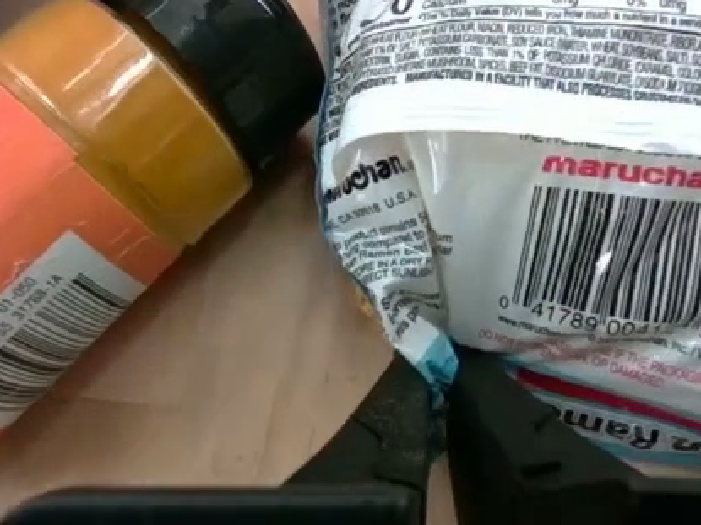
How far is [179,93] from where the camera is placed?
9.0 cm

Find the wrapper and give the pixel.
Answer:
[412,330]

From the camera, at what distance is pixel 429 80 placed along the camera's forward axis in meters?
0.083

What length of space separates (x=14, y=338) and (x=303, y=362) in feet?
0.180

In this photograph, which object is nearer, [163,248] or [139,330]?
[163,248]

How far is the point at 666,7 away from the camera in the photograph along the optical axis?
0.254 feet

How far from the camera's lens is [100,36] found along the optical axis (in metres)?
0.089

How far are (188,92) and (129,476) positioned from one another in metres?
0.079

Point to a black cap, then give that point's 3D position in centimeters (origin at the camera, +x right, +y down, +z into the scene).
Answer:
(227, 53), at (-2.0, -3.5, 9.3)

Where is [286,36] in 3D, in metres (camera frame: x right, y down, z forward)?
(-0.011, -0.039, 0.096)

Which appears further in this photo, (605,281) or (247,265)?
(247,265)

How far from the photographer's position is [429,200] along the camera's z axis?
0.084m

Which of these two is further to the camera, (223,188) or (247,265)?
(247,265)

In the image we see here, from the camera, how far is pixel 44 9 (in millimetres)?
93

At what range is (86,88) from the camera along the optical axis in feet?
0.286

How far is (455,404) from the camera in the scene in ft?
0.273

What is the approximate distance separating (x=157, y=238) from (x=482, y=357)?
0.197 feet

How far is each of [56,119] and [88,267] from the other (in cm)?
2.4

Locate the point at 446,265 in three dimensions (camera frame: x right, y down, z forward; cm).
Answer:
(1.5, 0.1, 8.7)
